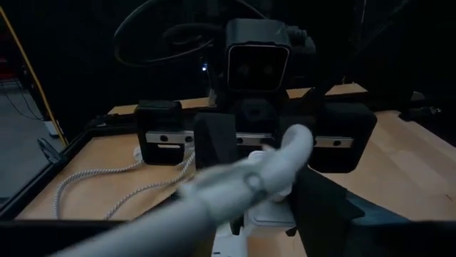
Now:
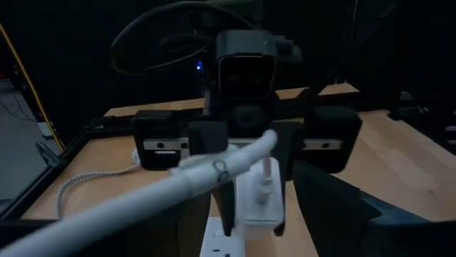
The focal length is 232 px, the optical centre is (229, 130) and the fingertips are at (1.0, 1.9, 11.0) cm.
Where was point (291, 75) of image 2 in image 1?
[303, 68]
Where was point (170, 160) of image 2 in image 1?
[173, 155]
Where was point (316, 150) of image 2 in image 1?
[327, 148]
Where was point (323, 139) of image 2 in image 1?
[335, 137]
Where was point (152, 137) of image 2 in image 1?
[154, 129]
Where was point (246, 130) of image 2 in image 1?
[255, 125]
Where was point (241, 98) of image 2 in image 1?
[250, 91]
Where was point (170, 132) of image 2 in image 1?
[174, 124]
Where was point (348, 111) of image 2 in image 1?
[362, 108]
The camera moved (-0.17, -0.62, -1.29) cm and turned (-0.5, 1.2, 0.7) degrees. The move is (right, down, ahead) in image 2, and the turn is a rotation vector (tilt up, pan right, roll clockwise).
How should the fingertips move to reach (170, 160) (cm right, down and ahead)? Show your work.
In image 1: (173, 155)
Lens distortion: small
Corrected for the turn = (173, 155) rotated by (0.5, -1.2, -0.7) degrees = (168, 154)
Shift in y = 154 - 160 = -6 px, too small to triangulate
Depth ≈ 20.2 cm
Right of the camera = (x - centre x) × depth / focal length = (170 - 229) × 20.2 / 232 = -5.1 cm
Down from the camera = (y - centre y) × depth / focal length = (160 - 130) × 20.2 / 232 = 2.6 cm
From the fingertips = (right, down, depth) - fingertips = (-5.1, 2.6, 20.2) - (1.0, 1.9, 11.0) = (-6.1, 0.7, 9.2) cm
Is that point where the fingertips would close? no
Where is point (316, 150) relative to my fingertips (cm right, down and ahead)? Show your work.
In image 1: (327, 148)
Lens distortion: small
Corrected for the turn = (327, 148) rotated by (0.5, -1.2, -0.7) degrees = (321, 145)
Shift in x = 321 - 316 = 5 px, too small to triangulate
Depth ≈ 19.7 cm
Right of the camera = (x - centre x) × depth / focal length = (316 - 229) × 19.7 / 232 = 7.4 cm
Down from the camera = (y - centre y) × depth / focal length = (150 - 130) × 19.7 / 232 = 1.7 cm
From the fingertips = (right, down, depth) - fingertips = (7.4, 1.7, 19.7) - (1.0, 1.9, 11.0) = (6.4, -0.2, 8.7) cm
Is that point where the fingertips would close? no
